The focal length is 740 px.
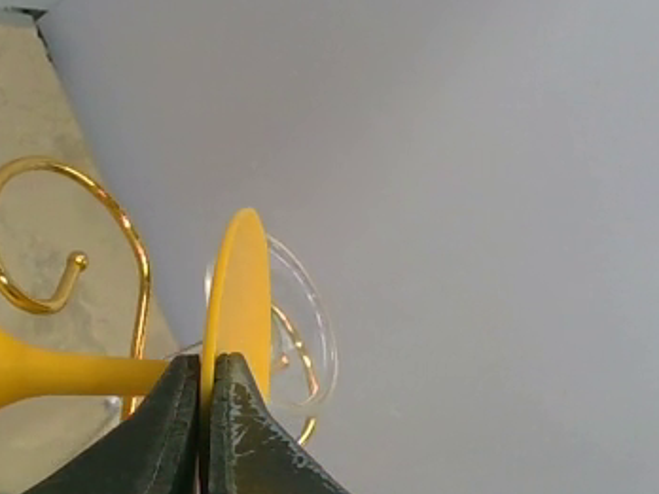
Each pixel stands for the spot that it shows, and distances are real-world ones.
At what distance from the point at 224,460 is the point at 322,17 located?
68.9 cm

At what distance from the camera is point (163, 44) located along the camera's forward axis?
2.573ft

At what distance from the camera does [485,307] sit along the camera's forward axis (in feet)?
2.381

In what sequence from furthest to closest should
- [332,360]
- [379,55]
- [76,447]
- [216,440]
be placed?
[332,360] > [379,55] > [76,447] > [216,440]

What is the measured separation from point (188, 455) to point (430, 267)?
0.650 meters

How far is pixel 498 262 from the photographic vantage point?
2.349 ft

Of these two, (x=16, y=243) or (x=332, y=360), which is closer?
(x=16, y=243)

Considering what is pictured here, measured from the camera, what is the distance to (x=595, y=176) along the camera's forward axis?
0.682 metres

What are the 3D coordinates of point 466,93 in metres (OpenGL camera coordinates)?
(0.126, 0.143, -0.701)

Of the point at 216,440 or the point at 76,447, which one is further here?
the point at 76,447

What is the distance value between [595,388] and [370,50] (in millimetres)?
382

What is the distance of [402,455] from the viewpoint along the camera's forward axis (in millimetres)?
773

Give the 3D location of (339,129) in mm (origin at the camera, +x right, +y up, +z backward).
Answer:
(9, 117, -741)

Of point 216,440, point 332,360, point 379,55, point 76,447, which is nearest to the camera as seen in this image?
point 216,440

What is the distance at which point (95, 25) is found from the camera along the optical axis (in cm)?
80.7

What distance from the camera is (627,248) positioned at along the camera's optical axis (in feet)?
2.242

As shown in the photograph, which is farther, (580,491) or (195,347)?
(195,347)

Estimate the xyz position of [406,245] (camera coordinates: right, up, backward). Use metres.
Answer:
(0.074, 0.002, -0.739)

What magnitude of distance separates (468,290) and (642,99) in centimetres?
22.7

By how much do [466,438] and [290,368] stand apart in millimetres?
192

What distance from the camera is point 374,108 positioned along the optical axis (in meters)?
0.728

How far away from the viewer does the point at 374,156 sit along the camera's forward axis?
0.735 metres

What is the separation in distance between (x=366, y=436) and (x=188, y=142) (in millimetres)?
366
